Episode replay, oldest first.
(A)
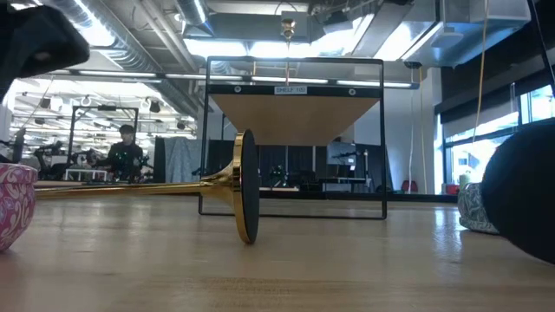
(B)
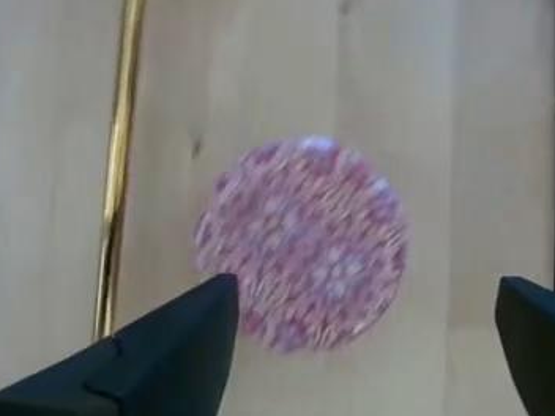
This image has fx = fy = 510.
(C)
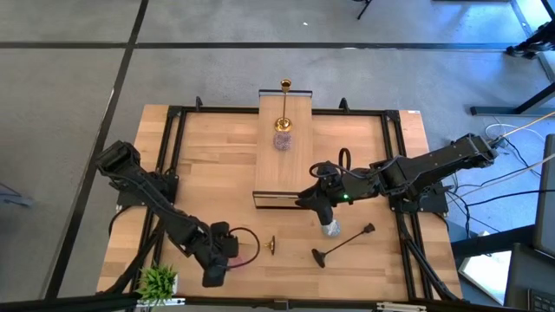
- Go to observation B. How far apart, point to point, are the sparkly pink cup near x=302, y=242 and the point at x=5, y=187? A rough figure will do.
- 100 mm
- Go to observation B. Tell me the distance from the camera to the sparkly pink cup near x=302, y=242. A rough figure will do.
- 144 mm
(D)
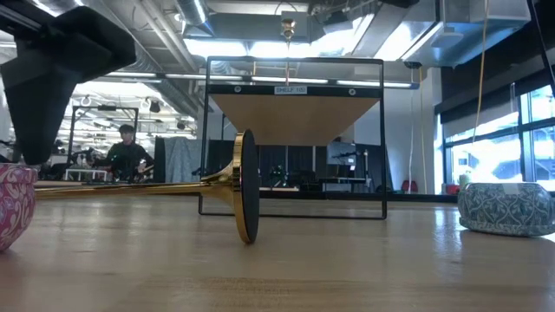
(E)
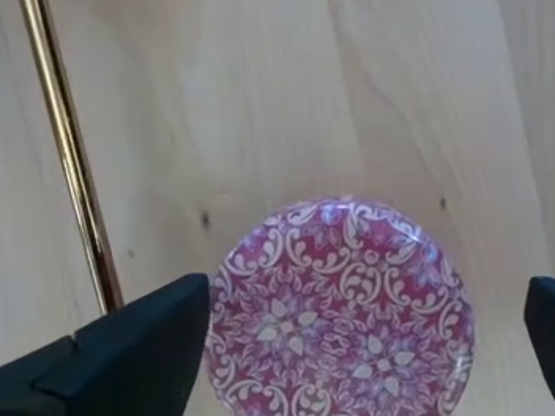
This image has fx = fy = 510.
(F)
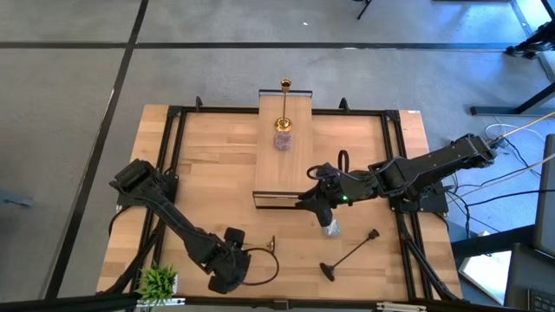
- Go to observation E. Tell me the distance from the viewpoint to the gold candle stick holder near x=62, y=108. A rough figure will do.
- 123 mm
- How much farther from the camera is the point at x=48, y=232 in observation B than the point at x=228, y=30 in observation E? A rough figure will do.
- 24 mm
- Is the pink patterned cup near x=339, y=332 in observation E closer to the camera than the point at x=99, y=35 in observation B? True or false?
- True
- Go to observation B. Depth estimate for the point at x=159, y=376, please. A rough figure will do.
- 69 mm
